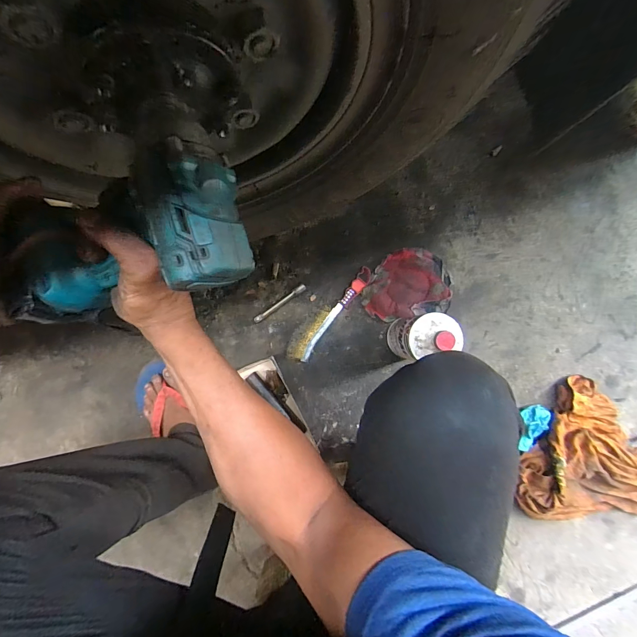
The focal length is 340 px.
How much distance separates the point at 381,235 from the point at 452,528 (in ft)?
1.832

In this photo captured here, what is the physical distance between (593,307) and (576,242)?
144 mm

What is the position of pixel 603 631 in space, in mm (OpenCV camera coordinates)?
(588, 643, 687)

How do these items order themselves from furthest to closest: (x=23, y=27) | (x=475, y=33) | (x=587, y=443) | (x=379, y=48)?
(x=587, y=443)
(x=379, y=48)
(x=475, y=33)
(x=23, y=27)

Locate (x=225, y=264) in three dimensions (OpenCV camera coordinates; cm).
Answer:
(-6.1, -3.7, 23.0)

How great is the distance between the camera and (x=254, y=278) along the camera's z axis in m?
0.701

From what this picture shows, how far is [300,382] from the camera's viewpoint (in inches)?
27.59

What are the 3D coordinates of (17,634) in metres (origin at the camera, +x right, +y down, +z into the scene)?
(-0.231, 0.243, 0.273)

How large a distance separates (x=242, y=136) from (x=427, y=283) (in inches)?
17.83

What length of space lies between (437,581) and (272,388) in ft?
1.520

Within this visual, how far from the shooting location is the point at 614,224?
2.314ft

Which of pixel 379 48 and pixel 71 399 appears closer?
pixel 379 48

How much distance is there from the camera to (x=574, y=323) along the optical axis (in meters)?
0.712

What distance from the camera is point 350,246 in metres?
0.710

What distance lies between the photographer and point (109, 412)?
680mm

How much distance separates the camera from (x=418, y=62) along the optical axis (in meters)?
0.303

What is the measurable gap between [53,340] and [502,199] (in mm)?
958

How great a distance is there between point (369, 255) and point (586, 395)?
52.2 centimetres

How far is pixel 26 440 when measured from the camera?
0.671 m

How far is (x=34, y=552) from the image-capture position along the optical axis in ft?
0.997

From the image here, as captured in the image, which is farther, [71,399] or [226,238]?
[71,399]

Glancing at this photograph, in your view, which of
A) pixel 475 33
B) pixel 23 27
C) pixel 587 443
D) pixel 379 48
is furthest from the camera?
pixel 587 443

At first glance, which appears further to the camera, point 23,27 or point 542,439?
point 542,439
